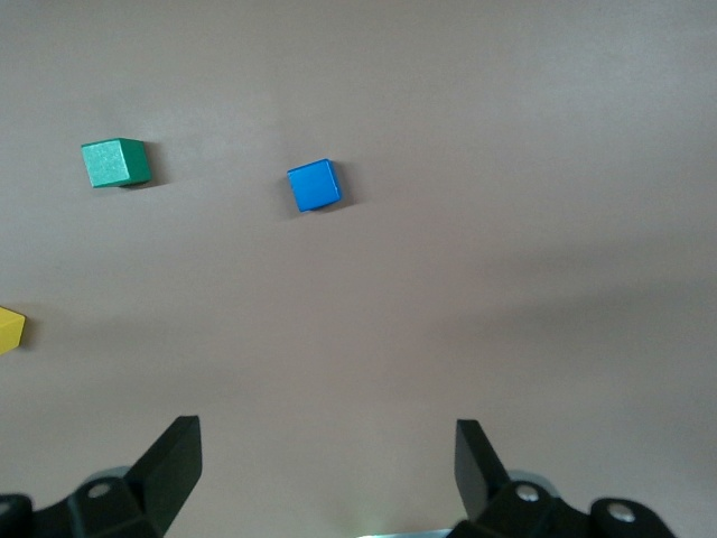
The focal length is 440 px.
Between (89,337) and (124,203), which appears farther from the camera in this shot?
(89,337)

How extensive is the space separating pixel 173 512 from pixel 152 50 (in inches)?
21.80

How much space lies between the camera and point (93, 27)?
516mm

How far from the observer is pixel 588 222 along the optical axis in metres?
0.542

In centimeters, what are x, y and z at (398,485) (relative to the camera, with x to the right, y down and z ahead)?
(5.4, 31.4, 62.9)

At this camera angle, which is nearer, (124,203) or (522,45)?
(522,45)

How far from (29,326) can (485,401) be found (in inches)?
25.25

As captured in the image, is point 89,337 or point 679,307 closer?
point 679,307

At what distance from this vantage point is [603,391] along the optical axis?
58.7 centimetres

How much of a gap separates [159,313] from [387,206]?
1.111ft

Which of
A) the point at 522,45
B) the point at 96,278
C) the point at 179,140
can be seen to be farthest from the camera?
the point at 96,278

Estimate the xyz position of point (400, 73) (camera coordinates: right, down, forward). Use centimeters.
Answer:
(4.7, -23.5, 51.4)

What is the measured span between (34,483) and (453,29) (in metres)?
0.864

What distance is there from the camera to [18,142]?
0.546 metres

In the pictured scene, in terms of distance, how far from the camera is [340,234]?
21.90 inches

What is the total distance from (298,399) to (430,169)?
0.358 metres

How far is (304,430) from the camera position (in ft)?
2.020

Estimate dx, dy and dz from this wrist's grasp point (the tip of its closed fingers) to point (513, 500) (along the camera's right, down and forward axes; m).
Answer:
(0.047, -0.005, -0.062)

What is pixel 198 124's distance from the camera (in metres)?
0.535

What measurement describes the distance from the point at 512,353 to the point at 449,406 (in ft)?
0.370

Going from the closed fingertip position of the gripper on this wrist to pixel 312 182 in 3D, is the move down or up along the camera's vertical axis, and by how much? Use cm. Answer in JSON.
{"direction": "up", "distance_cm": 16.0}

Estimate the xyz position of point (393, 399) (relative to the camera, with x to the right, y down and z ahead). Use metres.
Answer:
(0.045, 0.179, 0.601)

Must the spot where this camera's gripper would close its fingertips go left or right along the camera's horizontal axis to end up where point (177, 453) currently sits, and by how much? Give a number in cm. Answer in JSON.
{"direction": "left", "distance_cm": 4.5}

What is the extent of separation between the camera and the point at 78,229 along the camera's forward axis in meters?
0.567

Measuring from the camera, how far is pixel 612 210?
53.8cm

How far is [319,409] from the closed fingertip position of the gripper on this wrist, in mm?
466

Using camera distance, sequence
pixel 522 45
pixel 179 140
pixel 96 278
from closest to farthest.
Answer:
pixel 522 45
pixel 179 140
pixel 96 278
